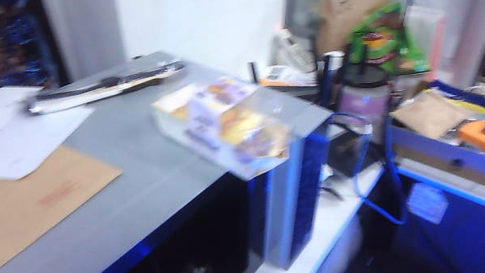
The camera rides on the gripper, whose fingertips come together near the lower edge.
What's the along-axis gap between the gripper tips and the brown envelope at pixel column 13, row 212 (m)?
About 0.166 m along the axis.
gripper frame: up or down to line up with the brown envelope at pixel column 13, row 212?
Go down.
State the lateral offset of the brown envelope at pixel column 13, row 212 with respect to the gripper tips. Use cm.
It comes to 17.6 cm left.
